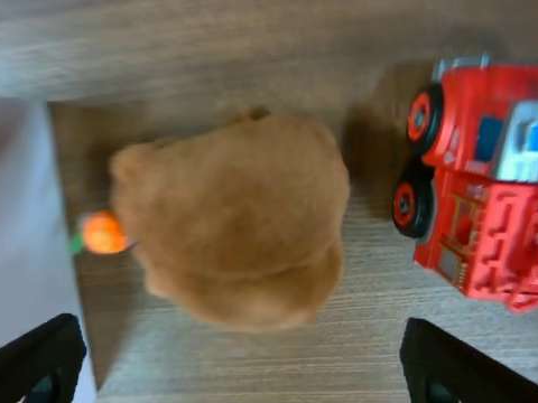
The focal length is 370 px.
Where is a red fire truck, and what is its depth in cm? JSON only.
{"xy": [502, 191], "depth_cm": 13.1}
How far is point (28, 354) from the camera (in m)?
0.07
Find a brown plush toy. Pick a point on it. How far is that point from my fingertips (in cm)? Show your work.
Where the fingertips would meet: pixel (240, 333), depth ≈ 9.5 cm
Brown plush toy: pixel (234, 234), depth ≈ 12.7 cm
Forward = object depth - fingertip depth = 12.7 - 9.5 = 3.2 cm
Right of the fingertips ≈ -0.2 cm
Down from the fingertips ≈ -2.3 cm
Total distance = √(forward² + right² + down²) = √(3.2² + (-0.2)² + (-2.3)²) = 3.9 cm
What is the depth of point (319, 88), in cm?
19.1
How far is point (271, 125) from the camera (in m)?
0.14
